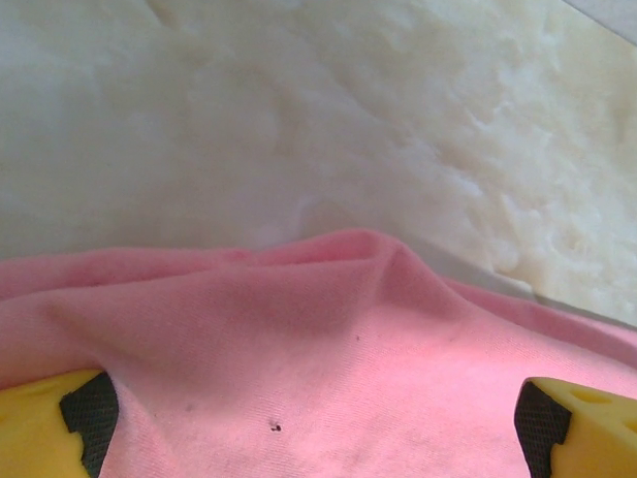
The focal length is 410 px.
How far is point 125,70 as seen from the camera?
0.320 feet

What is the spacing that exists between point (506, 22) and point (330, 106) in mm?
81

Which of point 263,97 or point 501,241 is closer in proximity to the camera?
point 263,97

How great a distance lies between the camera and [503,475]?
0.139 metres

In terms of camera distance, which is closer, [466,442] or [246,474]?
[246,474]

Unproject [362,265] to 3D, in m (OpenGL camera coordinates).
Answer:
(0.012, -0.007, -0.113)

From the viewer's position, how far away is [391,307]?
0.388 feet

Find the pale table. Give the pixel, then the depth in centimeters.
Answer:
(297, 108), 11.5 centimeters

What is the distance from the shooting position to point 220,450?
10.2 cm

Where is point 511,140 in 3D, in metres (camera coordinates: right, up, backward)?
(0.069, 0.035, -0.147)

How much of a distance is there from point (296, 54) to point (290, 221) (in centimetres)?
4.8

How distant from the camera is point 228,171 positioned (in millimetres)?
107

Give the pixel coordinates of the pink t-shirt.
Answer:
(328,346)

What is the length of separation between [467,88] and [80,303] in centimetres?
13.3

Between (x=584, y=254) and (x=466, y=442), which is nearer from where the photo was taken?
(x=466, y=442)

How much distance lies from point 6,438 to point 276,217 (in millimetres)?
72

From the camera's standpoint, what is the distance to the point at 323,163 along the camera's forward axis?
11.8 centimetres

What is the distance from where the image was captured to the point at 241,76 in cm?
10.9

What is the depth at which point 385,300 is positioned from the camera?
0.385 ft
